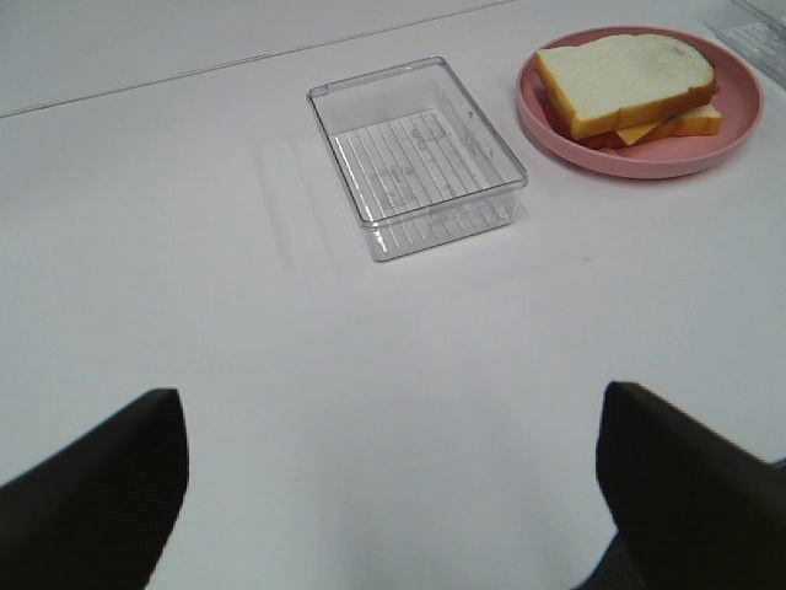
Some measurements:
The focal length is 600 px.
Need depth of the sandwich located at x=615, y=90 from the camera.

52.0 cm

